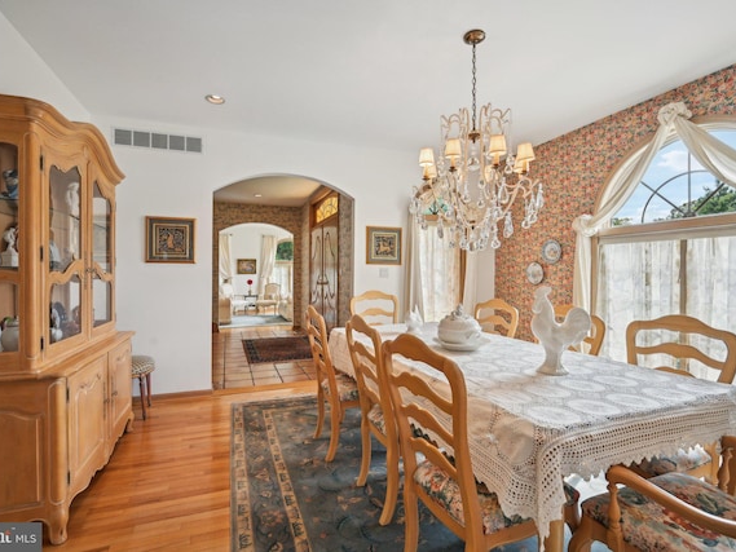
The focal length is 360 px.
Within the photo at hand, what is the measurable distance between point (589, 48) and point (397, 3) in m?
1.33

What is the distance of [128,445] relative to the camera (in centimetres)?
264

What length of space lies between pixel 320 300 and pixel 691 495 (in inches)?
222

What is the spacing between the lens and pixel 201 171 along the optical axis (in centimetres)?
369

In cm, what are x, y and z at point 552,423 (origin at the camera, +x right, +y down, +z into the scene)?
(59, 47, 115)

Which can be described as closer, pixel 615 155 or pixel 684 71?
pixel 684 71

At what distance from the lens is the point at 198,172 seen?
368 cm

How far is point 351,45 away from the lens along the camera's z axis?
231cm

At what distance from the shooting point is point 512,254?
455cm

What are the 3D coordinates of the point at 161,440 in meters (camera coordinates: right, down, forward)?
(-1.58, 1.26, 2.73)

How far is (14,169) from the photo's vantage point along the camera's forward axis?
163cm

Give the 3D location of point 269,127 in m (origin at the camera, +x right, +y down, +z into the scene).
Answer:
(-1.01, -1.52, 3.66)

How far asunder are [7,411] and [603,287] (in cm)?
440

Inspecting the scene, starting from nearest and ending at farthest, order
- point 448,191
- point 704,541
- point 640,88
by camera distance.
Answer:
point 704,541 < point 448,191 < point 640,88

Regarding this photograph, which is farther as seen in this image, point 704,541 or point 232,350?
point 232,350

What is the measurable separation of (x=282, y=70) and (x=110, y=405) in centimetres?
259

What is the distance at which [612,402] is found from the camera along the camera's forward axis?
1.33 meters

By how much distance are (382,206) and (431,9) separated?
2.50m

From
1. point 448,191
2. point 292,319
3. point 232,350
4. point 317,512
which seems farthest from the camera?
point 292,319

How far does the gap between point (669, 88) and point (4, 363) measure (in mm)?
4616

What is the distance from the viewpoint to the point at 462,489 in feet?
3.84

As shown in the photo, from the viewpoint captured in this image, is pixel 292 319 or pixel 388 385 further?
pixel 292 319

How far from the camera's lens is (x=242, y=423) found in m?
3.02
